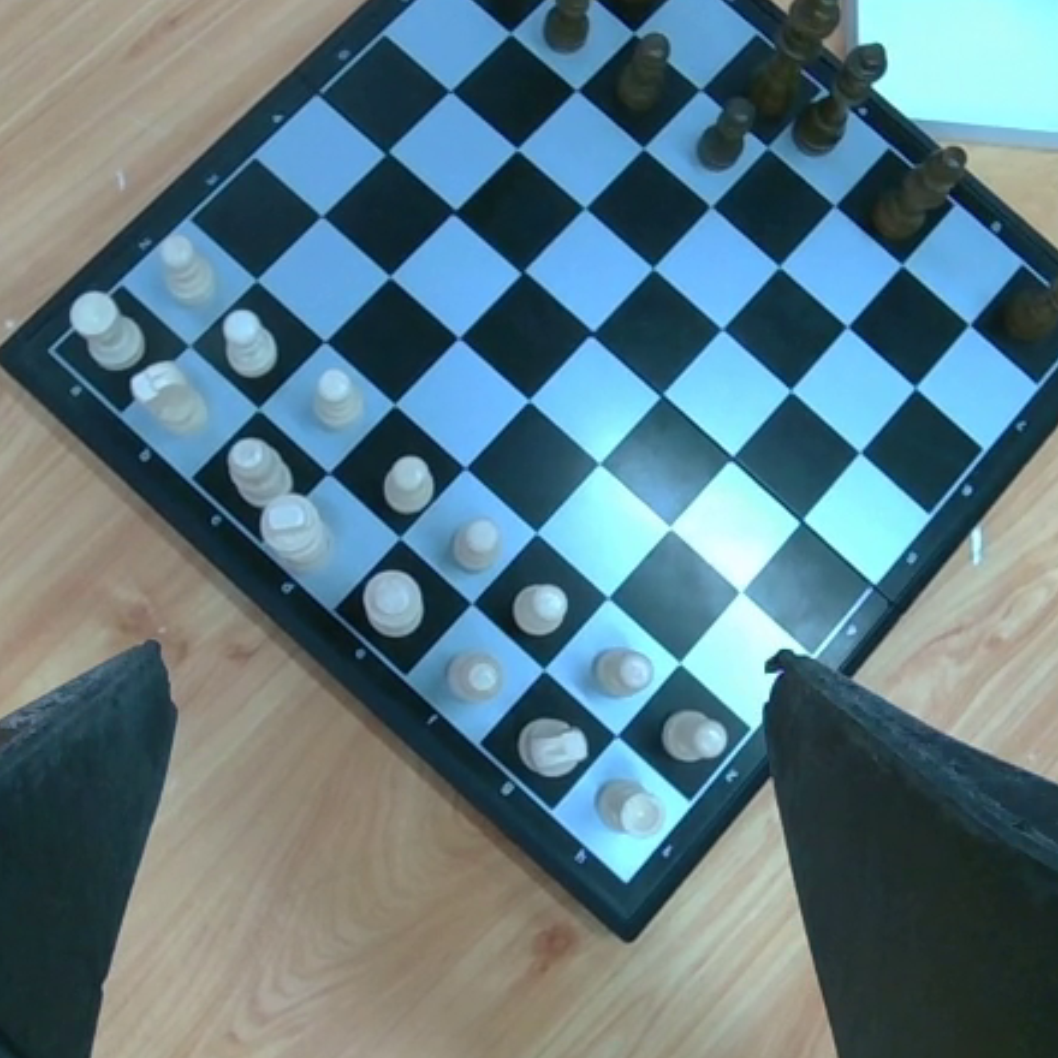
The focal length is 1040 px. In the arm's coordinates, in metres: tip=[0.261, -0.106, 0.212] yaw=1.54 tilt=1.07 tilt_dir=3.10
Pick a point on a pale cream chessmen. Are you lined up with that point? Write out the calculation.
Pale cream chessmen: pixel (547, 744)
Going straight down, the gripper lands at: (455, 707)
Gap right in the image ≈ 0.025 m
Gap up in the image ≈ -0.011 m
Image right, in the arm's axes = (cos(yaw), sin(yaw)) = (cos(1.54), sin(1.54)) = (0.031, 1.000)
Image up, in the arm's axes = (-sin(yaw), cos(yaw)) = (-1.000, 0.031)
Move = gap right * image right + gap up * image up = 0.025 * (0.031, 1.000) + (-0.011) * (-1.000, 0.031) = (0.012, 0.025) m
Goal = tip + move = (0.261, -0.106) + (0.012, 0.025) = (0.273, -0.081) m
Length of the move = sqrt(0.012^2 + 0.025^2) = 0.028 m
Lined up (within 0.02 m)? 0.028 >= 0.02, so no
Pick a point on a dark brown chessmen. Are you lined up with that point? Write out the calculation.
Dark brown chessmen: pixel (936, 174)
Going straight down, the gripper lands at: (455, 707)
Gap right in the image ≈ 0.151 m
Gap up in the image ≈ 0.170 m
Image right, in the arm's axes = (cos(yaw), sin(yaw)) = (cos(1.54), sin(1.54)) = (0.031, 1.000)
Image up, in the arm's axes = (-sin(yaw), cos(yaw)) = (-1.000, 0.031)
Move = gap right * image right + gap up * image up = 0.151 * (0.031, 1.000) + 0.170 * (-1.000, 0.031) = (-0.165, 0.156) m
Goal = tip + move = (0.261, -0.106) + (-0.165, 0.156) = (0.096, 0.050) m
Length of the move = sqrt((-0.165)^2 + 0.156^2) = 0.227 m
Lined up (within 0.02 m)? 0.227 >= 0.02, so no
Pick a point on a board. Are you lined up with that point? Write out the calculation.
Board: pixel (703, 383)
Going straight down, the gripper lands at: (455, 707)
Gap right in the image ≈ 0.083 m
Gap up in the image ≈ 0.110 m
Image right, in the arm's axes = (cos(yaw), sin(yaw)) = (cos(1.54), sin(1.54)) = (0.031, 1.000)
Image up, in the arm's axes = (-sin(yaw), cos(yaw)) = (-1.000, 0.031)
Move = gap right * image right + gap up * image up = 0.083 * (0.031, 1.000) + 0.110 * (-1.000, 0.031) = (-0.107, 0.086) m
Goal = tip + move = (0.261, -0.106) + (-0.107, 0.086) = (0.154, -0.020) m
Length of the move = sqrt((-0.107)^2 + 0.086^2) = 0.137 m
Lined up (within 0.02 m)? 0.137 >= 0.02, so no
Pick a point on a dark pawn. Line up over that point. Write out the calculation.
Dark pawn: pixel (823, 121)
Going straight down, the gripper lands at: (455, 707)
Gap right in the image ≈ 0.122 m
Gap up in the image ≈ 0.199 m
Image right, in the arm's axes = (cos(yaw), sin(yaw)) = (cos(1.54), sin(1.54)) = (0.031, 1.000)
Image up, in the arm's axes = (-sin(yaw), cos(yaw)) = (-1.000, 0.031)
Move = gap right * image right + gap up * image up = 0.122 * (0.031, 1.000) + 0.199 * (-1.000, 0.031) = (-0.195, 0.128) m
Goal = tip + move = (0.261, -0.106) + (-0.195, 0.128) = (0.066, 0.022) m
Length of the move = sqrt((-0.195)^2 + 0.128^2) = 0.233 m
Lined up already (within 0.02 m)? 0.233 >= 0.02, so no
